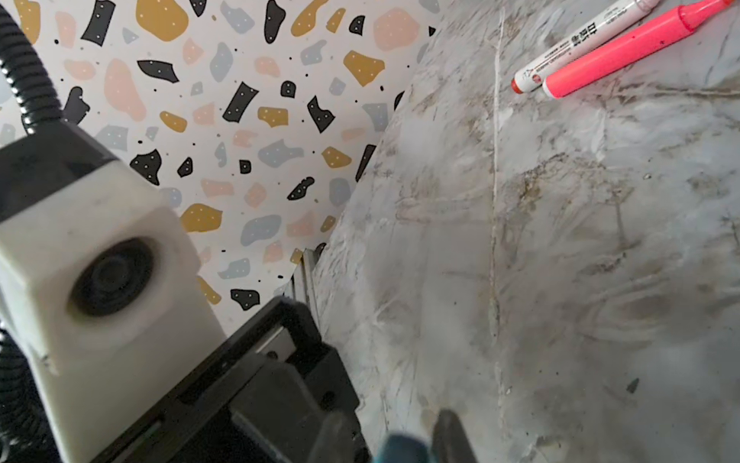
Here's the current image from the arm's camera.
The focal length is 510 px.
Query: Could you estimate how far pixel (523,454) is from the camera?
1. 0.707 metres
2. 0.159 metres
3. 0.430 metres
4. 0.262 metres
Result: 4.
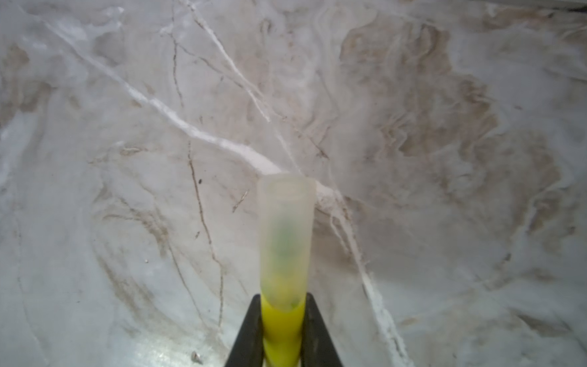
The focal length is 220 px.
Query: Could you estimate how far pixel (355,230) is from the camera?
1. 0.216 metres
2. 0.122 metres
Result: 2.
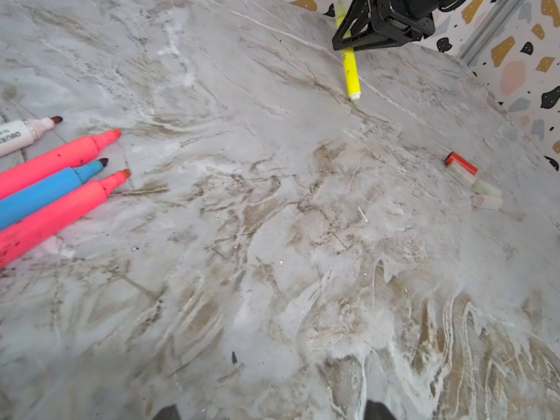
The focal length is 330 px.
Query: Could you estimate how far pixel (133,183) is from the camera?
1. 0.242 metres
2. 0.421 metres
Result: 1.
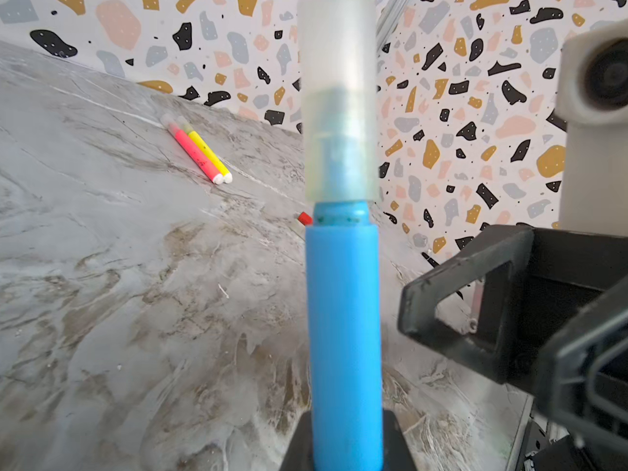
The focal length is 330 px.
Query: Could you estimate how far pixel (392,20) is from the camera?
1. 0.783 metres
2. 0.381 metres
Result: 1.
